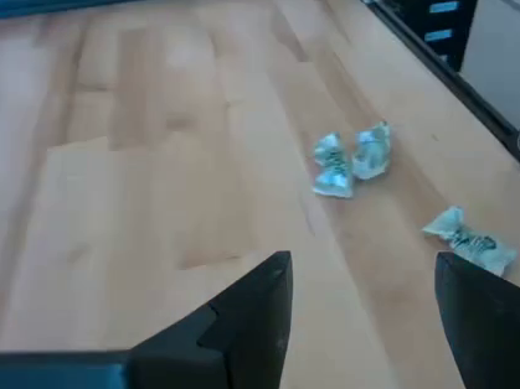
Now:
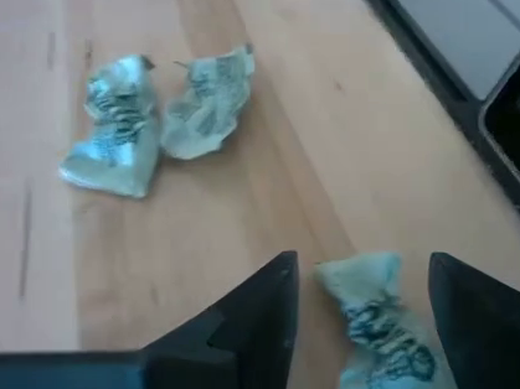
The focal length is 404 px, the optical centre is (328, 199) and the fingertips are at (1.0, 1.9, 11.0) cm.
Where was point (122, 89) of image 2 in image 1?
[331, 150]
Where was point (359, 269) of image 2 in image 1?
[444, 218]
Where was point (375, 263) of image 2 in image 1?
[449, 213]
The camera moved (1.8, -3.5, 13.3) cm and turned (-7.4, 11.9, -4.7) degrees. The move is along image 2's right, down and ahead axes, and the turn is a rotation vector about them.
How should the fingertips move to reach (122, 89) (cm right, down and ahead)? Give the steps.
Match in image 1: (331, 150)
Lens distortion: small
Corrected for the turn = (331, 150) rotated by (7.4, -11.9, 4.7) degrees = (251, 91)
Parallax in x = 251 − 122 = 129 px
Pixels from centre = 251 − 328 = -77 px
Depth = (focal length × move right − pixels from centre × move ahead) ÷ parallax = (404 × 1.8 − (-77) × 13.3) ÷ 129 = (727.2 − (-1024.1)) ÷ 129 = 1751.3 ÷ 129 = 13.6 cm
Right of the camera = (x − centre x) × depth ÷ focal length = (122 − 328) × 13.6 ÷ 404 = -6.9 cm
Down from the camera = (y − centre y) × depth ÷ focal length = (89 − 199) × 13.6 ÷ 404 = -3.7 cm
From the fingertips = (right, down, depth) − fingertips = (-6.9, -3.7, 13.6) − (1.0, 1.9, 11.0) = (-7.9, -5.6, 2.6) cm
Between the fingers? no
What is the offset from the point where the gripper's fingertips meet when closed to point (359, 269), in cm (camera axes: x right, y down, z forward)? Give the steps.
Match in image 1: (444, 218)
Lens distortion: small
Corrected for the turn = (444, 218) rotated by (7.4, -11.9, 4.7) degrees = (357, 172)
Parallax in y = 172 − 269 = -97 px
Pixels from centre = 172 − 199 = -27 px
Depth = (focal length × move down − pixels from centre × move ahead) ÷ parallax = (404 × (-3.5) − (-27) × 13.3) ÷ (-97) = (-1414 − (-359.1)) ÷ (-97) = -1054.9 ÷ (-97) = 10.9 cm
Right of the camera = (x − centre x) × depth ÷ focal length = (359 − 328) × 10.9 ÷ 404 = 0.8 cm
Down from the camera = (y − centre y) × depth ÷ focal length = (269 − 199) × 10.9 ÷ 404 = 1.9 cm
From the fingertips = (right, down, depth) − fingertips = (0.8, 1.9, 10.9) − (1.0, 1.9, 11.0) = (-0.2, 0.0, -0.1) cm
Between the fingers? yes
